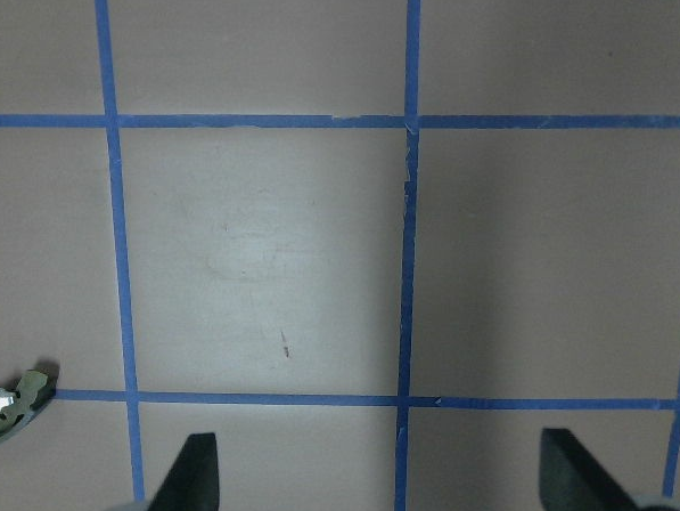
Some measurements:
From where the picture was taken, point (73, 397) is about 47 cm away.
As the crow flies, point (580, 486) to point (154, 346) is 40 cm.
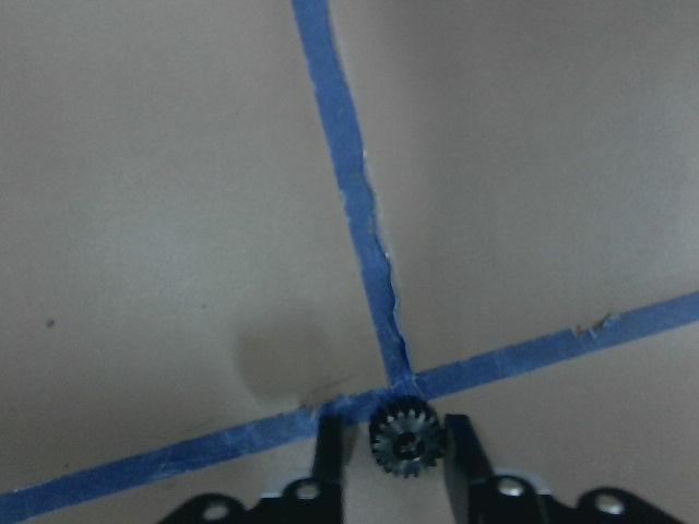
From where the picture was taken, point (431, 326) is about 16 cm away.
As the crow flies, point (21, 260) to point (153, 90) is 6 cm.
